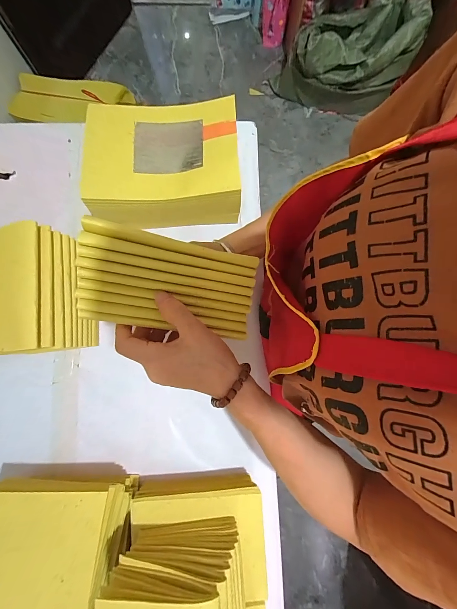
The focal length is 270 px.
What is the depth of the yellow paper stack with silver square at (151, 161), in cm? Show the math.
Endpoints: (81, 163), (239, 164)
Actual size ≈ 25.0 cm
Size in pixels = √((239 − 81)² + (164 − 163)²) = 158 px
Depth = focal length × actual size / size in pixels = 270 × 25.0 / 158 = 42.7 cm
